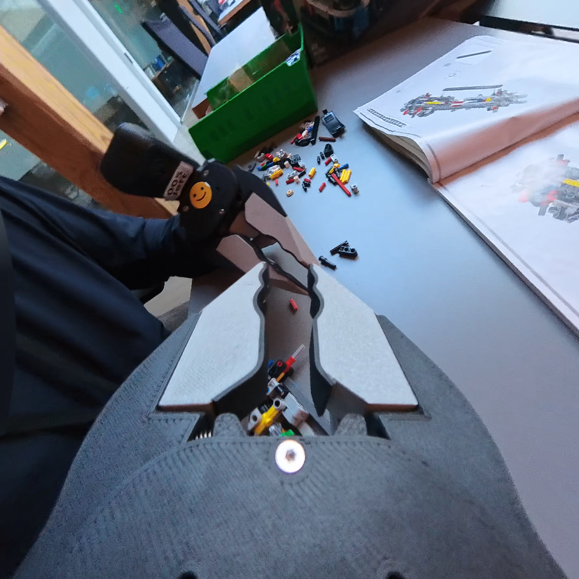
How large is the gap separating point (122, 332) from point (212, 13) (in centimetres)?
476.3

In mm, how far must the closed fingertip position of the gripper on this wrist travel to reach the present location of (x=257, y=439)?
111

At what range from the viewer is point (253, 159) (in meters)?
0.537

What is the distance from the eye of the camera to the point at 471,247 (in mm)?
221

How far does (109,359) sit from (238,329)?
314 millimetres

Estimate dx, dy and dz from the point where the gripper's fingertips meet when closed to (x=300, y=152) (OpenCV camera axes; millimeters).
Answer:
(22, -245, 306)

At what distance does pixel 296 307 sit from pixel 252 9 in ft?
10.150

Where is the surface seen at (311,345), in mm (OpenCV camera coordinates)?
(8, 20, 85)

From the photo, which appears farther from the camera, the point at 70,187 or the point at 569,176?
the point at 70,187

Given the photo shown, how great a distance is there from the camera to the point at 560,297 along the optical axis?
170mm

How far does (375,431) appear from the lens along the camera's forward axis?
62 mm

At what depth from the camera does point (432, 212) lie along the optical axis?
259mm

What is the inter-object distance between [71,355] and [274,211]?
0.286 m

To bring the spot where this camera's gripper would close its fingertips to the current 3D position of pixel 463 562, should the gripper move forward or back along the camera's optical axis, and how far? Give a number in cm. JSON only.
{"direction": "back", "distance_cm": 11.5}

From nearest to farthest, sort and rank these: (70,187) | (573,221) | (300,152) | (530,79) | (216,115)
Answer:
1. (573,221)
2. (530,79)
3. (300,152)
4. (216,115)
5. (70,187)

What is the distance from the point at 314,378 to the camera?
0.076 m

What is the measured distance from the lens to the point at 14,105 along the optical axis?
0.700 m

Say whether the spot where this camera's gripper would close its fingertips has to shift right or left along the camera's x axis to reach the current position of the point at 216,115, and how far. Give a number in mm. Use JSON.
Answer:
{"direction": "left", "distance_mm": 151}

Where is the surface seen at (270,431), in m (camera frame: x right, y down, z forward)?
(-0.016, 0.116, 0.198)

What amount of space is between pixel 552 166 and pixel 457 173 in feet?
0.237

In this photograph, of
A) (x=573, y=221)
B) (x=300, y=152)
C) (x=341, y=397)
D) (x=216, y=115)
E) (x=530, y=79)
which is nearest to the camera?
(x=341, y=397)

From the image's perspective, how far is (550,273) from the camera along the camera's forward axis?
180 mm

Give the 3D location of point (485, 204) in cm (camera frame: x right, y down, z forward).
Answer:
(18.6, -8.1, 23.1)

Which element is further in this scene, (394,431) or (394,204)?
(394,204)

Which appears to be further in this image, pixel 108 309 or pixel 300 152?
pixel 300 152

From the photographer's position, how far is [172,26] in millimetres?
1169

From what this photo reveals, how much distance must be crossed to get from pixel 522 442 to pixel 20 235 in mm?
506
